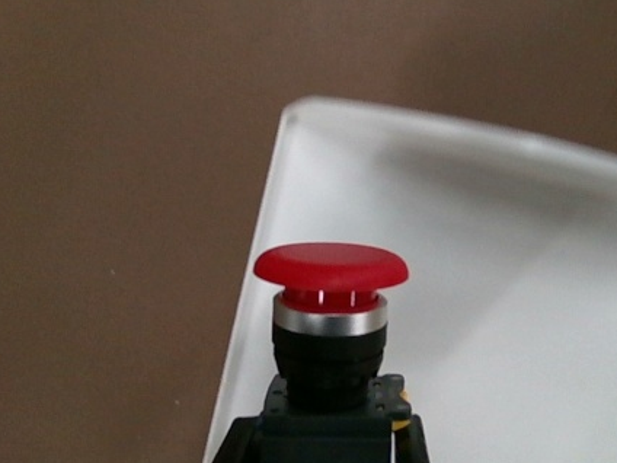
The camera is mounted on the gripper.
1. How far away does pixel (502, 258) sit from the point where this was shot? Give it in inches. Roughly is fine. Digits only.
8
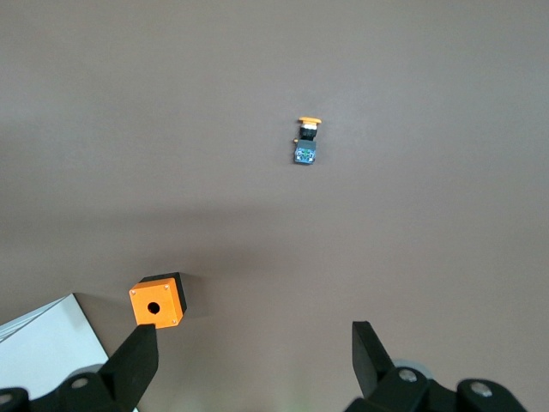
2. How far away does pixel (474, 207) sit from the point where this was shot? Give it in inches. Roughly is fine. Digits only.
24
